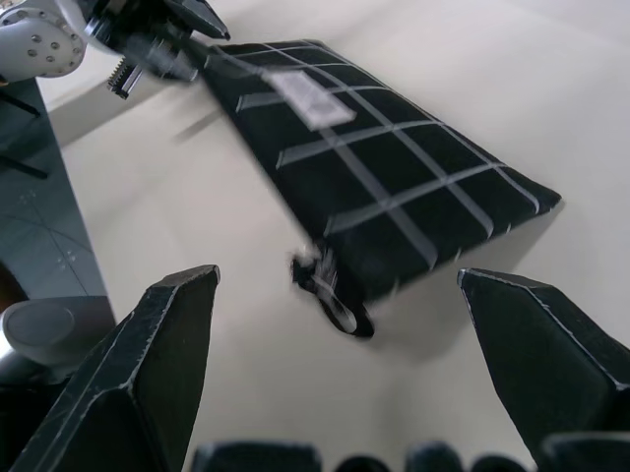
Q1. How much more depth does the spot at pixel [550, 268] have than the spot at pixel [175, 277]?
a. 0.158 metres b. 0.080 metres c. 0.314 metres d. 0.040 metres
A1. b.

Q2. What's the distance to the spot at pixel [525, 265] from the camera position?
a. 0.362 metres b. 0.173 metres
A2. b.

Q3. Please identify which of the spot at pixel [523, 305] and the spot at pixel [381, 95] is nearest the camera.
a. the spot at pixel [381, 95] b. the spot at pixel [523, 305]
A3. b.

Q4. If I'm looking through this camera, how far away is the spot at pixel [146, 268]?
a. 0.917 metres b. 0.117 metres c. 0.232 metres d. 0.461 metres
A4. c.

Q5. What's the range from the camera to the spot at pixel [63, 370]?
a. 0.393 metres b. 0.190 metres
A5. a.

Q6. need distance the spot at pixel [381, 95] to the spot at pixel [146, 268]
a. 0.089 metres b. 0.174 metres
A6. b.

